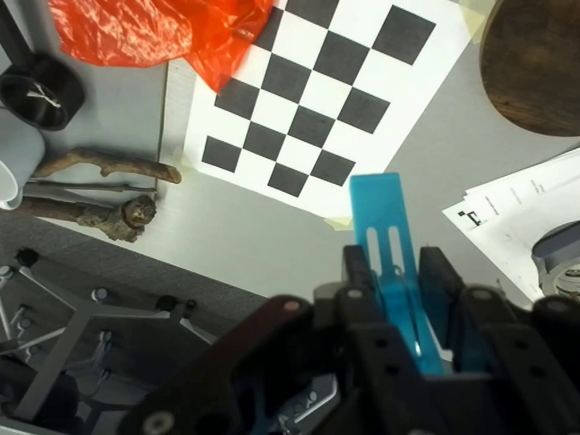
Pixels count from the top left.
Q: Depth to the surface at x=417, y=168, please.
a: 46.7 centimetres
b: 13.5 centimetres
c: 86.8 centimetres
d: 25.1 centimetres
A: a: 46.7 centimetres
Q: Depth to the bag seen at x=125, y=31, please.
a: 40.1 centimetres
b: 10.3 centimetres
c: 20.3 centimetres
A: a: 40.1 centimetres
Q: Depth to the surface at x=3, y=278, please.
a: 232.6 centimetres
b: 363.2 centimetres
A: a: 232.6 centimetres
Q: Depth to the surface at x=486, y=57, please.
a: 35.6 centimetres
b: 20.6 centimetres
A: a: 35.6 centimetres
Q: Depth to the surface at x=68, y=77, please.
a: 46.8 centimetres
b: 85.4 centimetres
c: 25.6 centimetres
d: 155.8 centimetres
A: a: 46.8 centimetres
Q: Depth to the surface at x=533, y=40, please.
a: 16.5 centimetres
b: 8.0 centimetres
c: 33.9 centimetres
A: c: 33.9 centimetres
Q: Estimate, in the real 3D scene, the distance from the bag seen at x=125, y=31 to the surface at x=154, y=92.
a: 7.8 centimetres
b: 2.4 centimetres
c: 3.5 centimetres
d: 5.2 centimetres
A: a: 7.8 centimetres
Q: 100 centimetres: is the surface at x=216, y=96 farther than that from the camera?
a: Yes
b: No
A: b: No
